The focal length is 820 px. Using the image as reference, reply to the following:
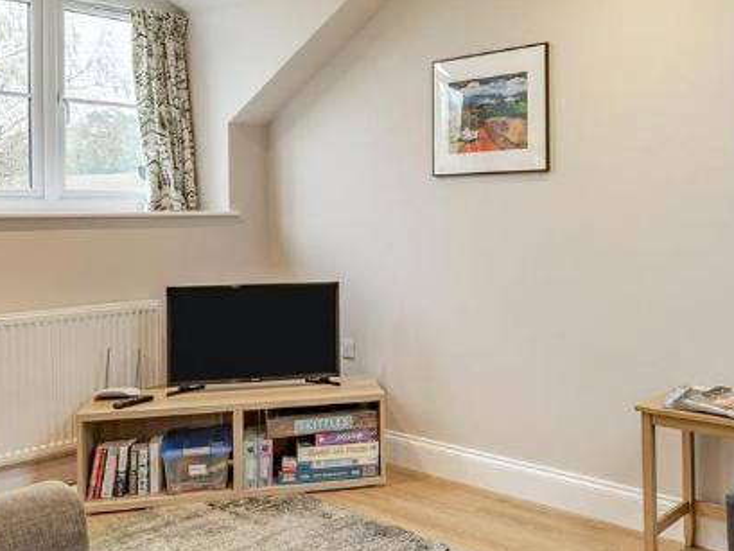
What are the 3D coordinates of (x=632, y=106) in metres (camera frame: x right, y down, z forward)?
(0.99, -0.64, 3.04)

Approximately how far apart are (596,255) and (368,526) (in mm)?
1353

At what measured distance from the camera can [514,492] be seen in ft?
11.5

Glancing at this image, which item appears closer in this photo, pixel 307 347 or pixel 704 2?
pixel 704 2

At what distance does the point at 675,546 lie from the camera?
9.83 feet

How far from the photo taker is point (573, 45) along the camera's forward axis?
10.4 feet

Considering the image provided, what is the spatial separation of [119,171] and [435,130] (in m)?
1.69

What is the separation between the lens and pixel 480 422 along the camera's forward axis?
142 inches

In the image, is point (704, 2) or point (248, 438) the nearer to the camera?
point (704, 2)

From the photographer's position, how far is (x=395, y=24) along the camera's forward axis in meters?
3.75

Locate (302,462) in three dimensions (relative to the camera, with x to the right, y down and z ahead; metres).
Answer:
(-0.28, 0.79, 3.59)

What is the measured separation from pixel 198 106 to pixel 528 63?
188cm

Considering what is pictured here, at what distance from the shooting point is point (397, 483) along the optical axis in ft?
12.2

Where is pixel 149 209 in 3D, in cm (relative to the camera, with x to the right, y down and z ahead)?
(-114, -36, 423)

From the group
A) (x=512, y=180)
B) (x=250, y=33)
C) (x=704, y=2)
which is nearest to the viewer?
(x=704, y=2)

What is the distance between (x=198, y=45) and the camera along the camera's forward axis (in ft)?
14.0

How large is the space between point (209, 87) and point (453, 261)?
165 cm

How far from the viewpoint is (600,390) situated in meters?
3.21

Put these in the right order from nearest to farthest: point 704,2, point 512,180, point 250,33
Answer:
point 704,2, point 512,180, point 250,33

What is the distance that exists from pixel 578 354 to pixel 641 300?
1.13ft

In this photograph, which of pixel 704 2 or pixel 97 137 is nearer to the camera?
pixel 704 2

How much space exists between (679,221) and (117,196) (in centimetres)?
271

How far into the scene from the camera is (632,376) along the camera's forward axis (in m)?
3.12
